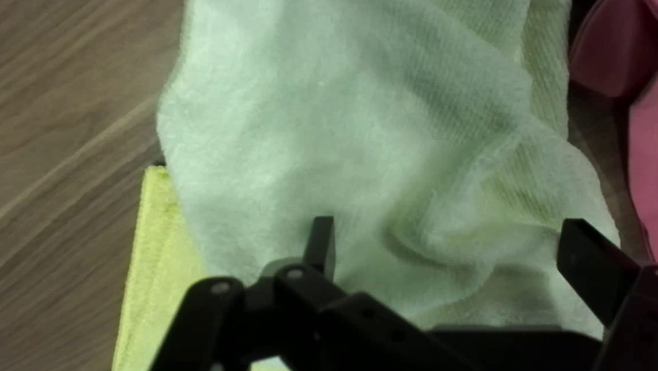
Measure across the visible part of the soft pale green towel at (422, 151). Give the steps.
Actual size ~ 17.7 cm
Endpoints: (163, 151), (580, 151)
Size in pixels = 580 - 163 = 417 px
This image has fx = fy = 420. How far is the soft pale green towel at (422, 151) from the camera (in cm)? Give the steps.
Distance = focal length * actual size / size in pixels = 420 * 17.7 / 417 = 17.8 cm
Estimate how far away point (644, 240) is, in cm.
21.1
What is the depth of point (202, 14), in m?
0.193
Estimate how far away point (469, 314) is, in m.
0.164
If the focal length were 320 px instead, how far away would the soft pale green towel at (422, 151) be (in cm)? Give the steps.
Distance = focal length * actual size / size in pixels = 320 * 17.7 / 417 = 13.6 cm
